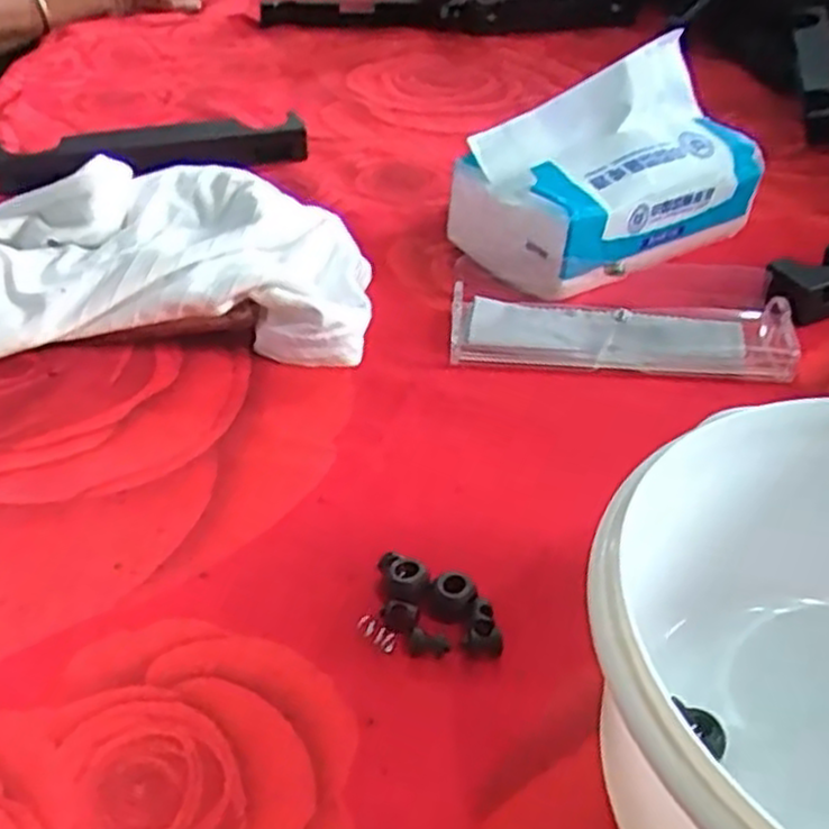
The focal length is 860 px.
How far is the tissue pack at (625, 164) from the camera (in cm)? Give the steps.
Edge pixels: (472, 260), (726, 124)
Real size ≈ 15.8 cm
Apparent size = sqrt((726 - 472)^2 + (260 - 124)^2) = 288 px
Depth = focal length * real size / apparent size = 860 * 15.8 / 288 = 47.2 cm
